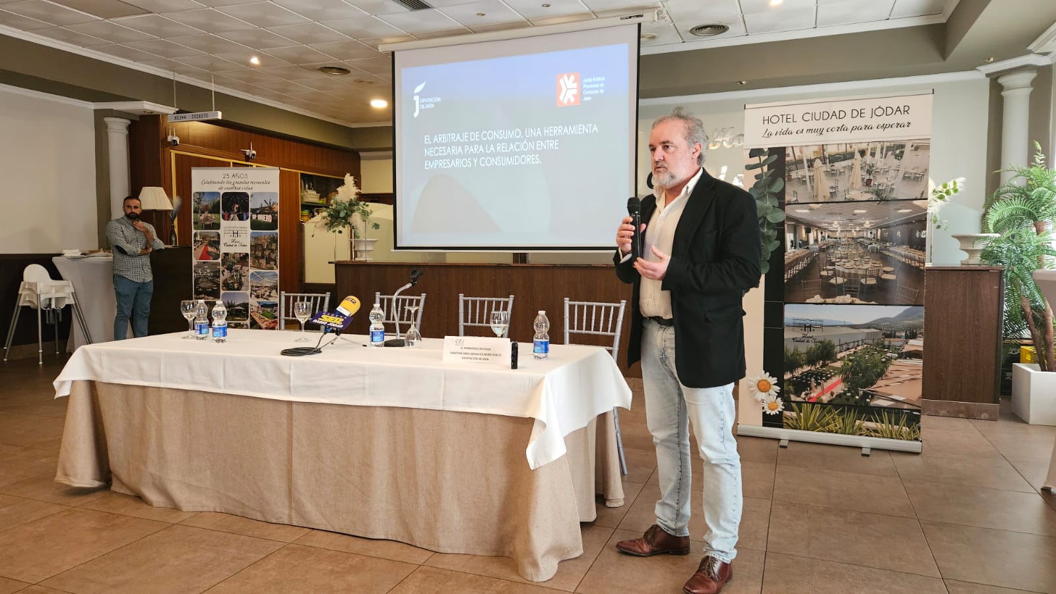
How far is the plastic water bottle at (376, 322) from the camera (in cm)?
299.2
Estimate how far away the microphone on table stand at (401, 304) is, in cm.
309.6
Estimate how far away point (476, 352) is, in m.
2.602
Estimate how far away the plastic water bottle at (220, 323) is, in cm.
322.9
